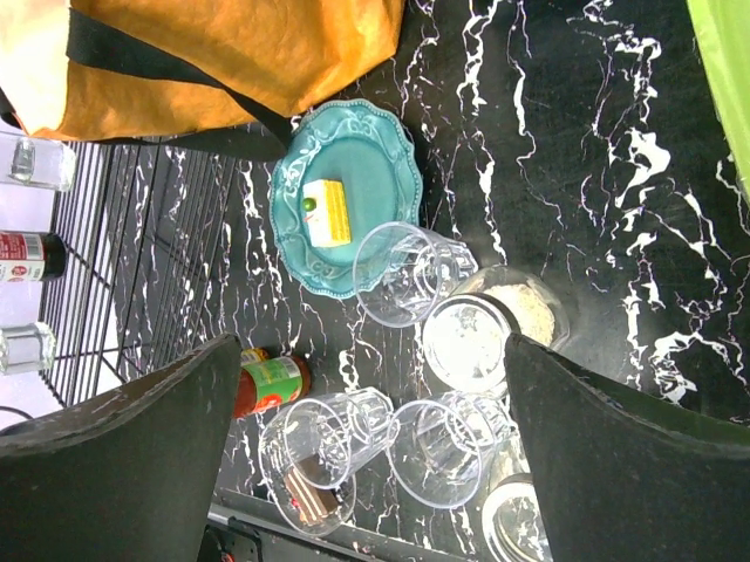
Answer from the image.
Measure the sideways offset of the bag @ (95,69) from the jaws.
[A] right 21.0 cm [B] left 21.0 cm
B
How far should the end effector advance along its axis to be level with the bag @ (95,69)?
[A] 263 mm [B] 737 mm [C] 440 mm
A
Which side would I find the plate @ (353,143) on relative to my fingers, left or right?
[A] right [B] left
B
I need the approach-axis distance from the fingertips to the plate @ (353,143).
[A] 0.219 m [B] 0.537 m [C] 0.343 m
C
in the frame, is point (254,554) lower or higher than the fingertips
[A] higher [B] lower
B
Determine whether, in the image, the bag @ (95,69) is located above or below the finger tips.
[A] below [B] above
B
